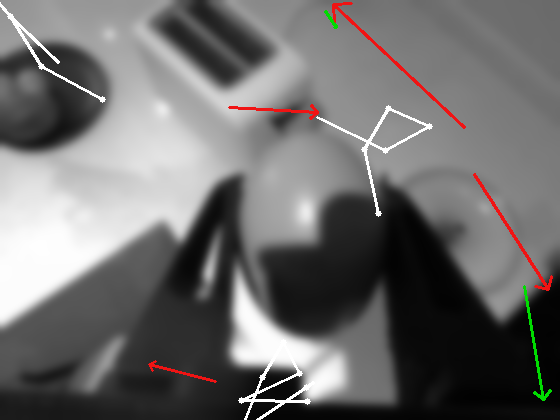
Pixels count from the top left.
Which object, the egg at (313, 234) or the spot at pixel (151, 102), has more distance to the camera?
Between the egg at (313, 234) and the spot at pixel (151, 102), the object deeper in the scene is the spot at pixel (151, 102).

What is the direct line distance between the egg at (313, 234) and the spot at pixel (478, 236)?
The egg at (313, 234) and the spot at pixel (478, 236) are 513 millimeters apart.

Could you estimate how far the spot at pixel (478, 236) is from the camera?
From the lens, the spot at pixel (478, 236) is about 526 millimeters away.

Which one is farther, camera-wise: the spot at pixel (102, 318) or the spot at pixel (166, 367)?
Between the spot at pixel (166, 367) and the spot at pixel (102, 318), the one that lies farther from the camera is the spot at pixel (102, 318).

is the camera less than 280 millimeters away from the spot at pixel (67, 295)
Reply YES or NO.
NO

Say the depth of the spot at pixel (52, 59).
Along the camera's viewing axis, the spot at pixel (52, 59) is 622 millimeters out.

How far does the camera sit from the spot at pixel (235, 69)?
From the lens, the spot at pixel (235, 69) is about 435 millimeters away.

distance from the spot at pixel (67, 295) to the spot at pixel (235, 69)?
The vector from the spot at pixel (67, 295) to the spot at pixel (235, 69) has a length of 374 millimeters.

